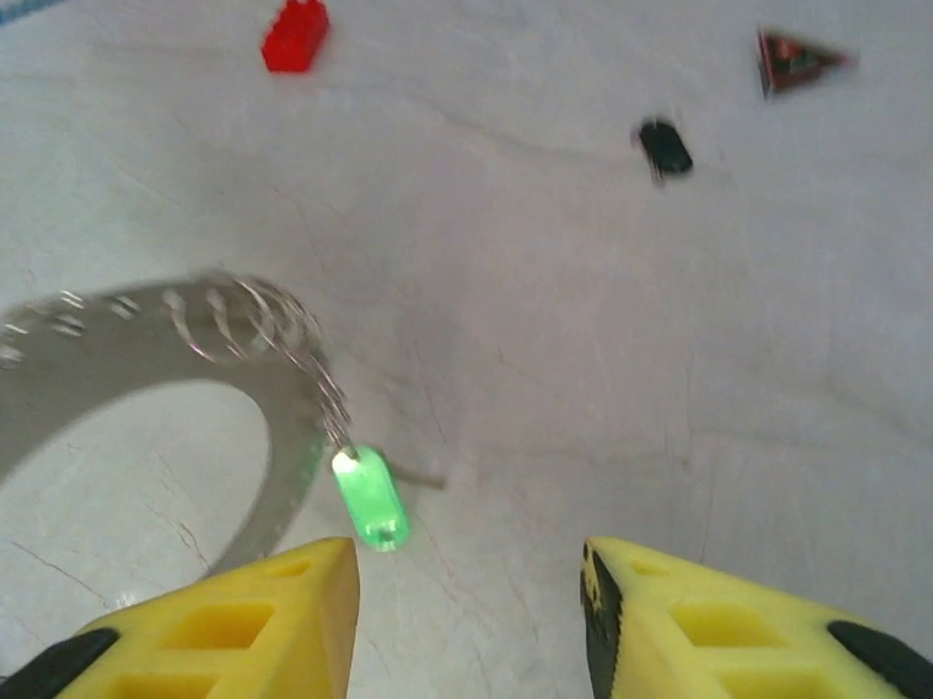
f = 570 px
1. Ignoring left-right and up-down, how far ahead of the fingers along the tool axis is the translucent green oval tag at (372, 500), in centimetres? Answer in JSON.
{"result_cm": 10.9}
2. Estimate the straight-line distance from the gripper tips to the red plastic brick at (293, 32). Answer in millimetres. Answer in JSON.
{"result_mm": 434}
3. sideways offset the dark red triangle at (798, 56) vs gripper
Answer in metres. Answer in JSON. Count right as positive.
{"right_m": 0.223}
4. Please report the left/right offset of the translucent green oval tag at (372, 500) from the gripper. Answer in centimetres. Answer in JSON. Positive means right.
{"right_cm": -3.7}
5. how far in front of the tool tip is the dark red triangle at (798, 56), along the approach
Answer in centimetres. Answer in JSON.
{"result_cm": 36.0}
